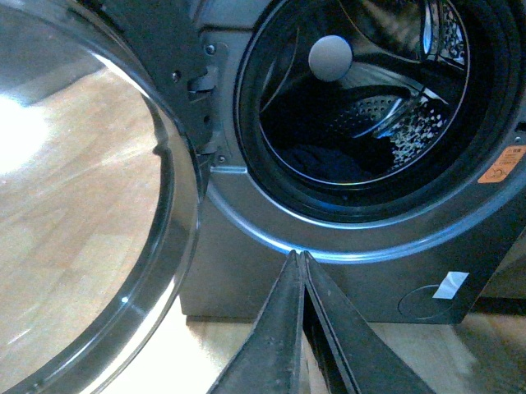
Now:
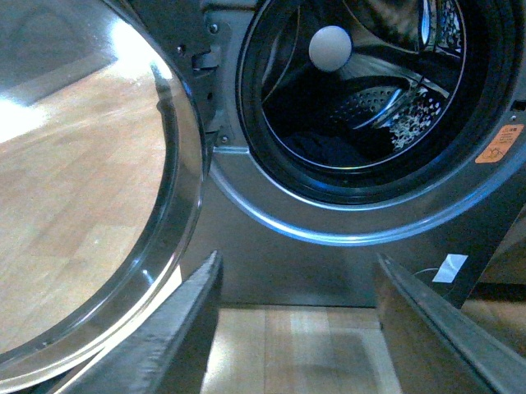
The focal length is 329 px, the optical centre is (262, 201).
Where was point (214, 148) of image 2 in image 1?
[212, 168]
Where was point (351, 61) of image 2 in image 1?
[351, 70]
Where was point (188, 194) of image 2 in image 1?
[184, 223]
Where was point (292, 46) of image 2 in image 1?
[291, 55]
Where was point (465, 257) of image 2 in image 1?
[466, 274]
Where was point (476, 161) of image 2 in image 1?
[478, 181]
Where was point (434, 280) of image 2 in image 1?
[434, 296]
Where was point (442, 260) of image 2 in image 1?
[443, 277]
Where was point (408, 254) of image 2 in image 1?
[409, 272]
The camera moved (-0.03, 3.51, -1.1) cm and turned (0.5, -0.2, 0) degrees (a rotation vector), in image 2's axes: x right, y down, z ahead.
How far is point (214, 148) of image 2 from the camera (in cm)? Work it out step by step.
Same point in image 1: (212, 168)
Lens distortion: small
Corrected for the turn = (212, 168) rotated by (-0.5, 0.2, 0) degrees = (213, 171)
Parallax in y = 171 - 148 = 23 px
Pixels from centre = 171 - 201 = -30 px
Depth = (focal length * move down - pixels from centre * move ahead) / parallax = (329 * 3.51 - (-30) * (-1.1)) / 23 = (1154.79 - 33) / 23 = 1121.79 / 23 = 48.8 cm
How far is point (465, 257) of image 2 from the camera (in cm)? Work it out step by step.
Same point in image 1: (466, 274)
Lens distortion: small
Corrected for the turn = (466, 274) rotated by (-0.5, 0.2, 0) degrees = (468, 277)
Parallax in y = 277 - 257 = 20 px
Pixels from centre = 277 - 201 = 76 px
Depth = (focal length * move down - pixels from centre * move ahead) / parallax = (329 * 3.51 - 76 * (-1.1)) / 20 = (1154.79 - (-83.6)) / 20 = 1238.39 / 20 = 61.9 cm
